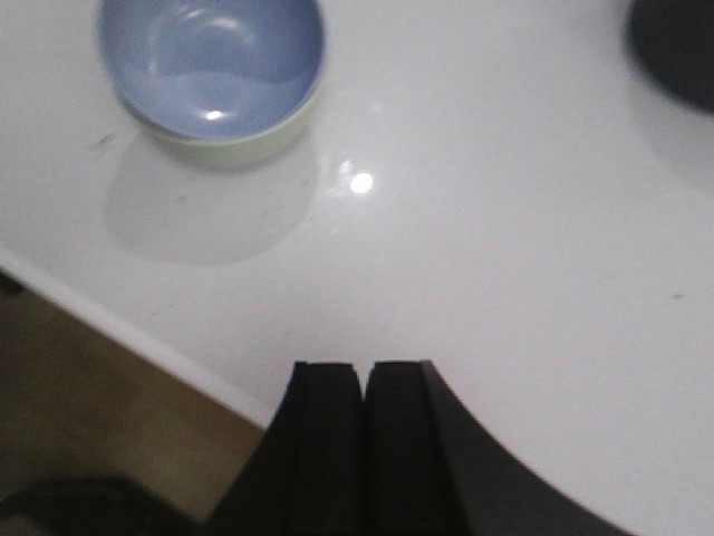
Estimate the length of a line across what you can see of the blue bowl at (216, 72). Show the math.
Physical size ≈ 12.5 cm
Edge pixels: (108, 72), (320, 72)
Size in the image = 320 - 108 = 212 px
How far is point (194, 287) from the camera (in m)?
0.341
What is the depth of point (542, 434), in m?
0.313
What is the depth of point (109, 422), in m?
1.003
